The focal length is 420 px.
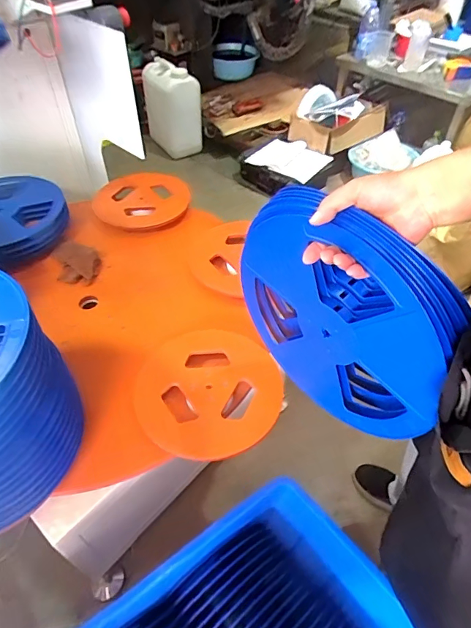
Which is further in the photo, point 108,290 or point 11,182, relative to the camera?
point 11,182

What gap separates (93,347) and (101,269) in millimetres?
241

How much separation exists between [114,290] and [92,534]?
1.745 feet

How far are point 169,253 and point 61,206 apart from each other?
324 millimetres

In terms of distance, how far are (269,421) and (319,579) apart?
37.7 centimetres

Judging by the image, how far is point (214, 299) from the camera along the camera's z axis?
3.186 ft

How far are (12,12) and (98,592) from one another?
147.8 centimetres

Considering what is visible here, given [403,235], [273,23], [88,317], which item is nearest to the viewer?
[403,235]

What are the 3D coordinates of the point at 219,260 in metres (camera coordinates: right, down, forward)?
(-0.039, -0.134, 1.057)

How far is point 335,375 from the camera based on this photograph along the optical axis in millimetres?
587

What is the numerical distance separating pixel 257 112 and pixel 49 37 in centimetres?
148.2

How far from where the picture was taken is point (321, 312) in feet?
1.760

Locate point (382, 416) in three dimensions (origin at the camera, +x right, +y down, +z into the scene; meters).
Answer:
(0.193, 0.135, 0.556)

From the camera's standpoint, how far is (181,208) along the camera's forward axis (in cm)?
117.0

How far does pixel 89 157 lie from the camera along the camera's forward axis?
4.873 feet

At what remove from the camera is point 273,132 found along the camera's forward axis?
93.48 inches

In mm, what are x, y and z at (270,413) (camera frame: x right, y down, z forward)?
(61, 176, 748)

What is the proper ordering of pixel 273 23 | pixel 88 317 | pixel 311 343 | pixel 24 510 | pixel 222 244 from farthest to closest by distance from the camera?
pixel 273 23 > pixel 222 244 > pixel 88 317 > pixel 24 510 > pixel 311 343

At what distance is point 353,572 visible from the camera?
2.558 ft

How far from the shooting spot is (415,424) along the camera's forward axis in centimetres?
50.3

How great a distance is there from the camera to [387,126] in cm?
229.7

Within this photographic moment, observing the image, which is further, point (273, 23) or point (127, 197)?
point (273, 23)
